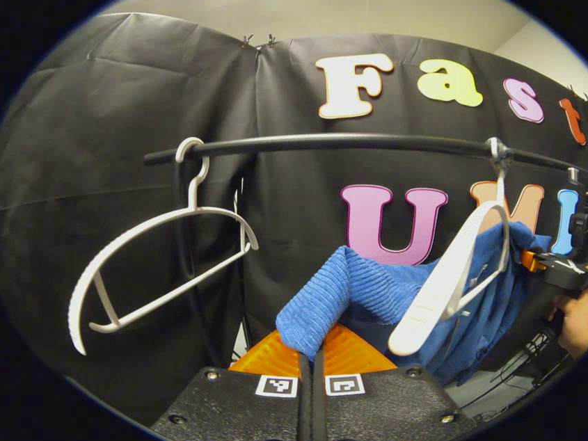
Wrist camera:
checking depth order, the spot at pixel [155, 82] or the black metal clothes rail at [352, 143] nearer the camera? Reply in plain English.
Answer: Should be the black metal clothes rail at [352, 143].
